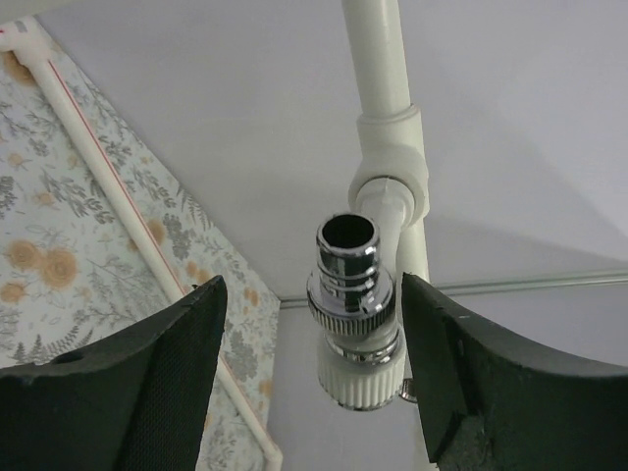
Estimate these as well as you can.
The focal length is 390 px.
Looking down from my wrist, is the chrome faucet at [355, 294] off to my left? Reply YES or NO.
NO
